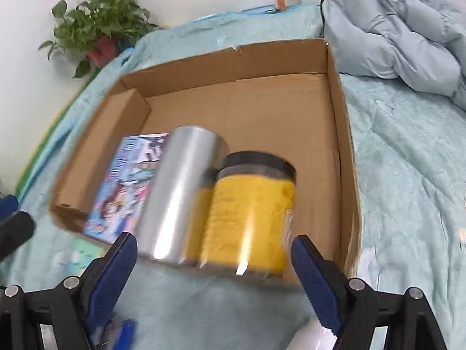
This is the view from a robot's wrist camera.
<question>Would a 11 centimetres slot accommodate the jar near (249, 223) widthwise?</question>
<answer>yes</answer>
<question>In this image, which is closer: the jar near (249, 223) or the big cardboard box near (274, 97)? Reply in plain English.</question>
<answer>Pretty sure it's the jar.</answer>
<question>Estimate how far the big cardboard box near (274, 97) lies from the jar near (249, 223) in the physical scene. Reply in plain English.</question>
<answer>Straight line: 25.7 centimetres.</answer>
